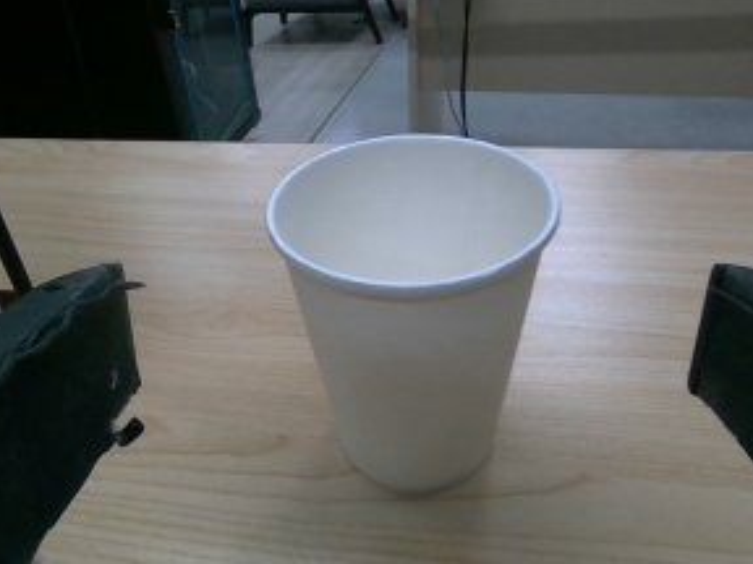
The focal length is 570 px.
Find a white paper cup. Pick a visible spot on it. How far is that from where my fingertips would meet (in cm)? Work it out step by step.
Where the fingertips would meet: pixel (409, 283), depth ≈ 11.2 cm
White paper cup: pixel (414, 218), depth ≈ 18.5 cm
Ahead = object depth - fingertip depth = 18.5 - 11.2 = 7.3 cm
Right of the fingertips ≈ 0.7 cm
Down from the fingertips ≈ -1.7 cm
Straight-line distance = √(ahead² + right² + down²) = √(7.3² + 0.7² + (-1.7)²) = 7.5 cm
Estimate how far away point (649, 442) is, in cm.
18.5
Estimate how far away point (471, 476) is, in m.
0.18
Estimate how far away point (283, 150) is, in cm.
40.1
